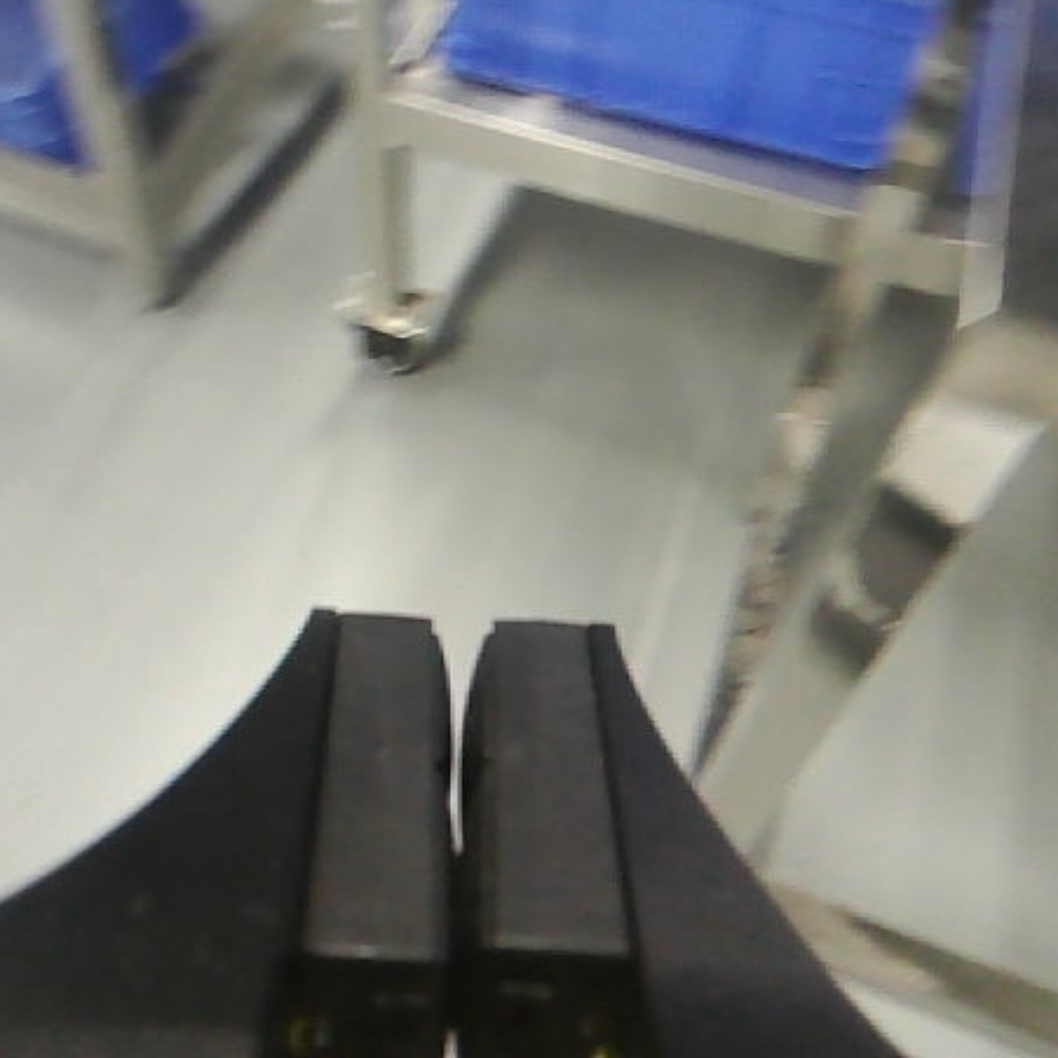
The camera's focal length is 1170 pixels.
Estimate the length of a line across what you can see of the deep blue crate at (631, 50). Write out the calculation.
Real size ≈ 32.9 cm
Opposite edges: (446, 50), (916, 50)
Size in pixels = 916 - 446 = 470 px
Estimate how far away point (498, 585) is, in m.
1.079
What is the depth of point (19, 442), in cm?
121.0
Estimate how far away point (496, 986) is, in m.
0.084
